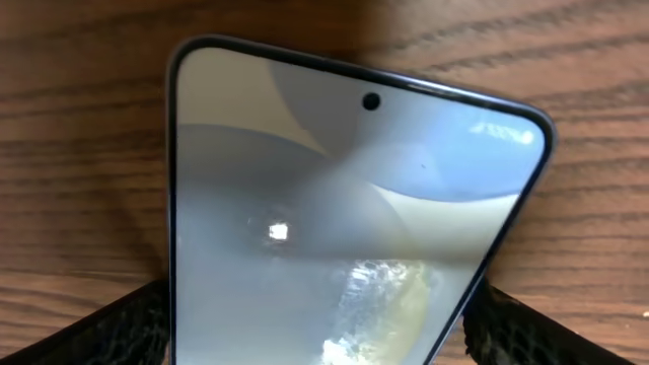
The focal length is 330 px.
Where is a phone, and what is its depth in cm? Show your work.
Position in the image: (355, 171)
Opposite edges: (169, 200), (522, 200)
Apparent size = 522 − 169 = 353 px
Actual size ≈ 8.6 cm
Distance = focal length × actual size ÷ apparent size = 330 × 8.6 ÷ 353 = 8.0 cm
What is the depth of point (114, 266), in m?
0.093
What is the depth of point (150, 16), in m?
0.063
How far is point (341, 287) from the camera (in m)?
0.090
